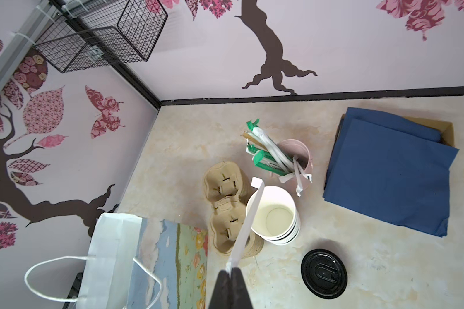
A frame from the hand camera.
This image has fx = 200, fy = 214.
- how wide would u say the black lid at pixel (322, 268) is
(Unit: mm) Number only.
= 88
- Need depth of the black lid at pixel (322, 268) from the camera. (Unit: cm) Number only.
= 43.5
